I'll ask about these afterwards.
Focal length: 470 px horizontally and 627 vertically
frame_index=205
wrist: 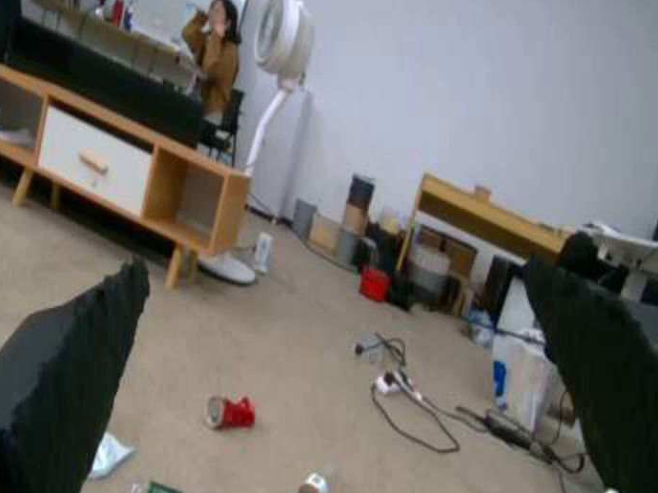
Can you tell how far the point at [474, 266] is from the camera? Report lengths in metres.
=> 4.35 metres.
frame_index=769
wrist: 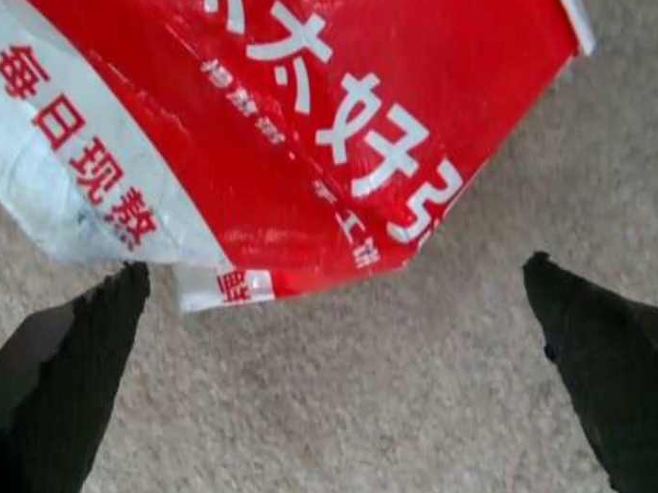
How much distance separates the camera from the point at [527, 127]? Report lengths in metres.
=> 0.13 metres.
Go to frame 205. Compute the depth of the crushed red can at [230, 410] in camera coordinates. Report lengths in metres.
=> 1.06 metres.
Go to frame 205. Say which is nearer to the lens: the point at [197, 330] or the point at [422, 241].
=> The point at [197, 330].
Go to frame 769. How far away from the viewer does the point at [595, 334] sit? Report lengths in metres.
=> 0.10 metres.
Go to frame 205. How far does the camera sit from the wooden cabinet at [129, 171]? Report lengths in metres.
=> 1.72 metres.
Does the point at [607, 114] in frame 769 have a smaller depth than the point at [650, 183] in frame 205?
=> Yes.
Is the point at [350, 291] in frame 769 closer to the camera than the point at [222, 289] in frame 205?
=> Yes.
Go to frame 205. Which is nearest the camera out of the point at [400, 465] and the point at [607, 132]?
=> The point at [400, 465].
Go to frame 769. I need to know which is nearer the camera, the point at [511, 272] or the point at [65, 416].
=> The point at [65, 416].
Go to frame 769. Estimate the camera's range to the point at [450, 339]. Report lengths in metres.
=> 0.15 metres.
